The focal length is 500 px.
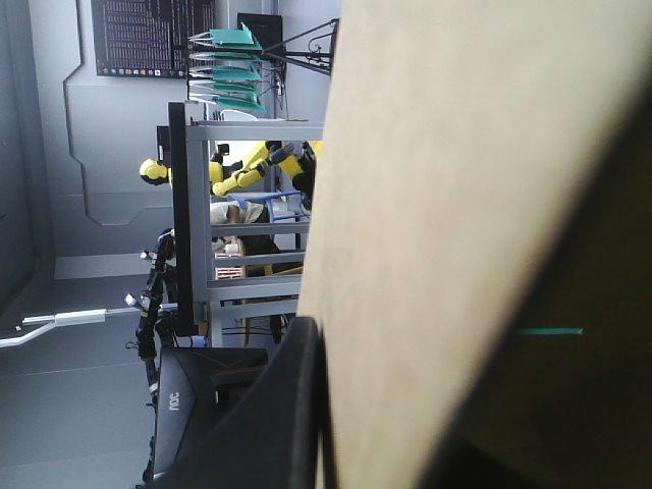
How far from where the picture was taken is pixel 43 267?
6681mm

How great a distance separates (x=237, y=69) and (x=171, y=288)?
11.455 ft

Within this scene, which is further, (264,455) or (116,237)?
(116,237)

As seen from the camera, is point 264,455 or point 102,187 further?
point 102,187

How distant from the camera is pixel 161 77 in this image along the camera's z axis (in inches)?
251.26

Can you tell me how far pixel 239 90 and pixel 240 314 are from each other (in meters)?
3.748

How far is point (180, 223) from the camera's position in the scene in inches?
82.34

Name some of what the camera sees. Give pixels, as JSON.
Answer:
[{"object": "box", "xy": [458, 204]}]

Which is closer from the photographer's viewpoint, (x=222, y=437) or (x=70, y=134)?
(x=222, y=437)

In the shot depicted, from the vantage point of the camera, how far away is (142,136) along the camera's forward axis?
21.386ft

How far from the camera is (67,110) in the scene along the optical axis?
246.13 inches

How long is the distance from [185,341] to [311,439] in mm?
2487

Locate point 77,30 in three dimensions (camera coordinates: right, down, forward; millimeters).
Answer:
(-2890, -2252, 6031)

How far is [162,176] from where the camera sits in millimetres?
5115

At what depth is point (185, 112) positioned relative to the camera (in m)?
2.015

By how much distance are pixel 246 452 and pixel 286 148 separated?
492.3 cm

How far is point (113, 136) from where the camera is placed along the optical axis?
6449 mm

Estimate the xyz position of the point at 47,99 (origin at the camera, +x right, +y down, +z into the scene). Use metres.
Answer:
(-3.344, -1.470, 6.200)
